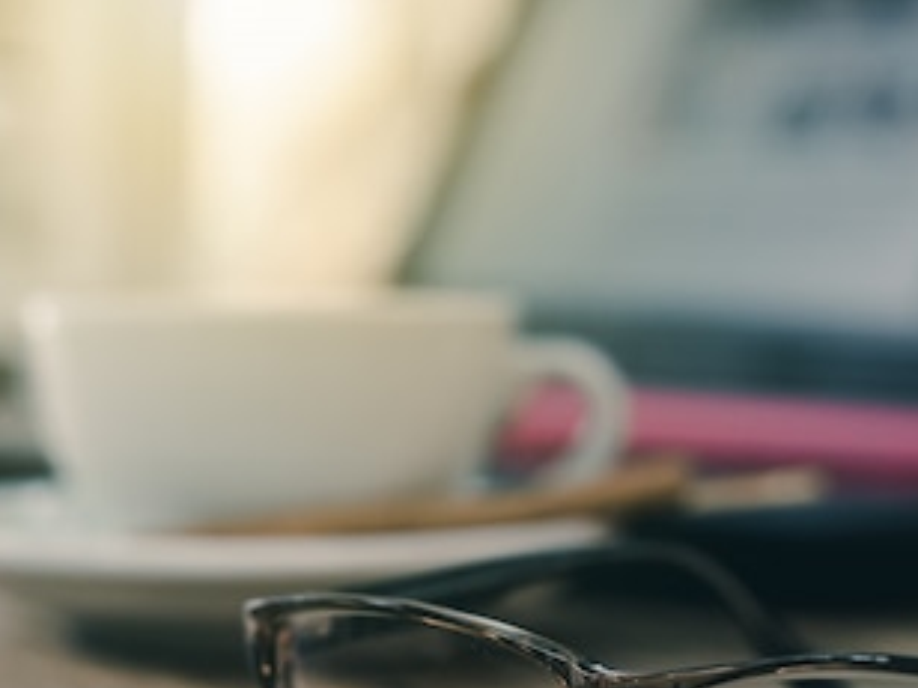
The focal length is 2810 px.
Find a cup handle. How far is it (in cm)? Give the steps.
Pixel: (591, 397)
Endpoints: (555, 338), (600, 472)
Apparent size = √((600 - 555)² + (472 - 338)²) = 141 px
Physical size ≈ 2.9 cm
Depth = focal length · physical size / apparent size = 2810 · 2.9 / 141 = 57.8 cm
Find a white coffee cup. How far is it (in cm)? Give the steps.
Pixel: (293, 400)
Endpoints: (31, 406), (627, 394)
Apparent size = √((627 - 31)² + (406 - 394)²) = 596 px
Physical size ≈ 11.1 cm
Depth = focal length · physical size / apparent size = 2810 · 11.1 / 596 = 52.3 cm
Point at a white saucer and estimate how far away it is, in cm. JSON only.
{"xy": [171, 564], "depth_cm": 47.5}
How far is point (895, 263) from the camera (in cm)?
73.5
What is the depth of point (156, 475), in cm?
52.4
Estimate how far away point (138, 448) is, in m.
0.522
